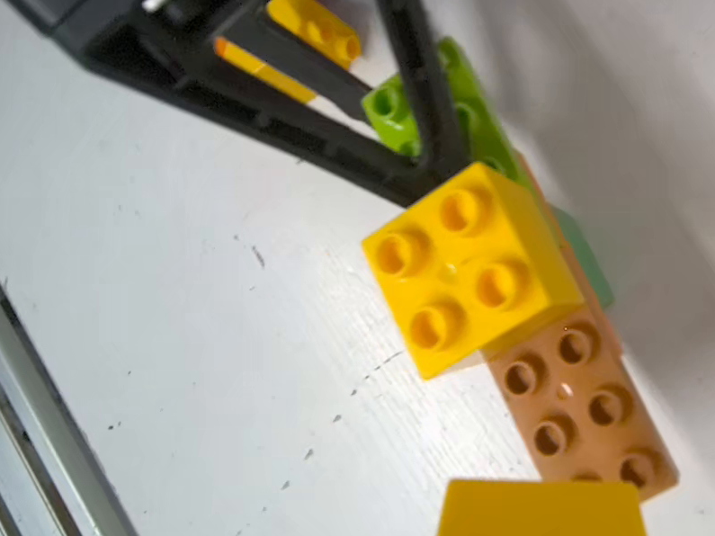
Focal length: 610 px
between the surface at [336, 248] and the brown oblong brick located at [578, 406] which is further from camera The surface at [336, 248].
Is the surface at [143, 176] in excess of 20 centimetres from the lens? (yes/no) Yes.
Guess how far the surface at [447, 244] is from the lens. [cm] ~12.4 centimetres.
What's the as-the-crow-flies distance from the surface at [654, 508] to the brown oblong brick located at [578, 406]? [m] ~0.091 metres.
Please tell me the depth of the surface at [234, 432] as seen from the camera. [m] ~0.275 metres.
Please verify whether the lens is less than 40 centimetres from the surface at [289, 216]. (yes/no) Yes.
